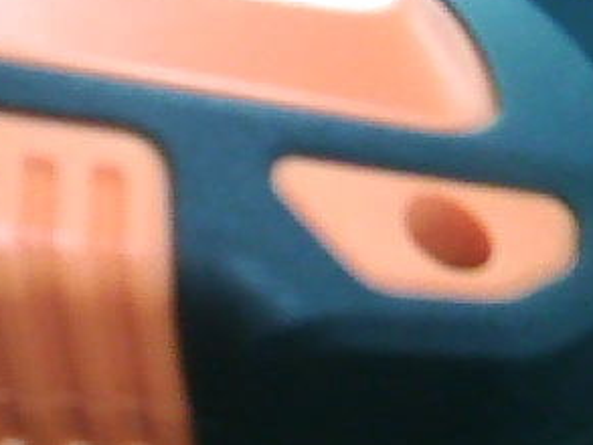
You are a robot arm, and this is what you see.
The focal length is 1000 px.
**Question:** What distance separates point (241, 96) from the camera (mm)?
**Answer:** Approximately 62 mm.

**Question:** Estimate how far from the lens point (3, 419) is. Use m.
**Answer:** Approximately 0.061 m.

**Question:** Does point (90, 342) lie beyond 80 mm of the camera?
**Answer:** No.

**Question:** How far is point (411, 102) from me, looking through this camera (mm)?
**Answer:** Approximately 66 mm.

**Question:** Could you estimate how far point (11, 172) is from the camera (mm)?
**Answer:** Approximately 56 mm.

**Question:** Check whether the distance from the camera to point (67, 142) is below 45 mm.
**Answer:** No.

